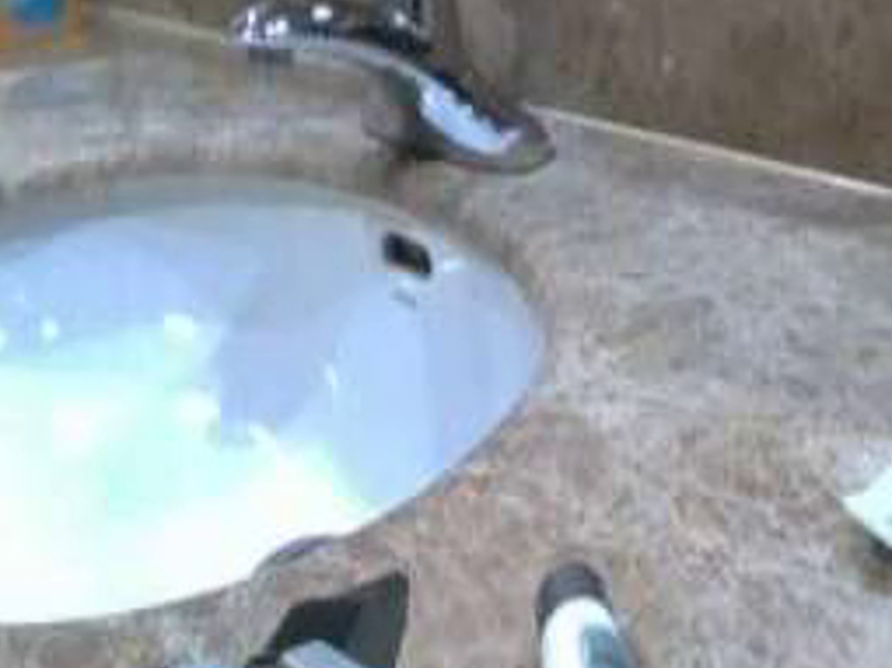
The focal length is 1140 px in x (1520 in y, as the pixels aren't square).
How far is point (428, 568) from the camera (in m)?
0.364
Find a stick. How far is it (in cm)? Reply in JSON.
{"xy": [582, 648], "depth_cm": 29.3}
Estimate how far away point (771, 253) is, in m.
0.526
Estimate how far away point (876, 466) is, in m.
0.385
